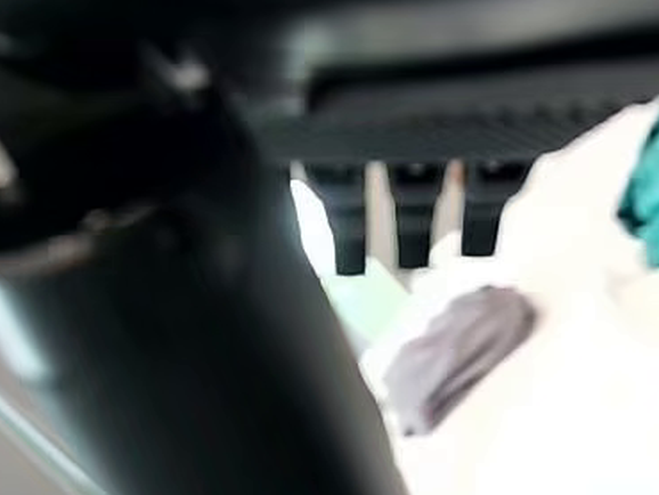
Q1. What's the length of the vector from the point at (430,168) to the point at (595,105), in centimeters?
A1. 7.5 centimeters

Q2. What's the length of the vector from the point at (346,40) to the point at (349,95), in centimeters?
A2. 0.8 centimeters

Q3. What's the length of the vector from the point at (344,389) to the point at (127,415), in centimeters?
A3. 3.7 centimeters

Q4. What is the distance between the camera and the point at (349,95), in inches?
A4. 3.5 inches

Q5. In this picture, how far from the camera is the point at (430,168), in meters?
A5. 0.163 meters

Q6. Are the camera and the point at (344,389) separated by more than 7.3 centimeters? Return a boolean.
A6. True

